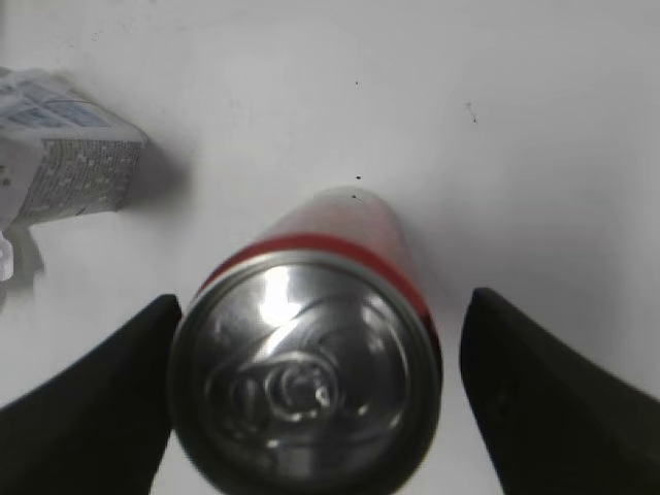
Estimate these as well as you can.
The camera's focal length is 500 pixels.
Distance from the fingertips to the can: 32 mm.
